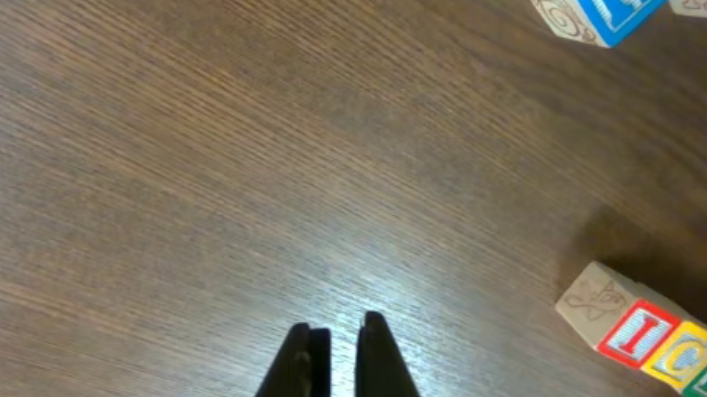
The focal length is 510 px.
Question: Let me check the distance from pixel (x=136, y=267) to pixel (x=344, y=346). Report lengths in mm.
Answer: About 98 mm apart.

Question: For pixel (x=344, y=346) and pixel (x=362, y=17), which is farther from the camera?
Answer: Pixel (x=344, y=346) sits farther back.

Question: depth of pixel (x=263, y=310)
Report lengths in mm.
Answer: Pixel (x=263, y=310) sits about 217 mm away.

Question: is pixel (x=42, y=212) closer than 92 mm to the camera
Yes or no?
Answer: no

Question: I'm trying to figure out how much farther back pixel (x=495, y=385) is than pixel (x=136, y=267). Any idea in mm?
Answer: Around 68 mm, I think.

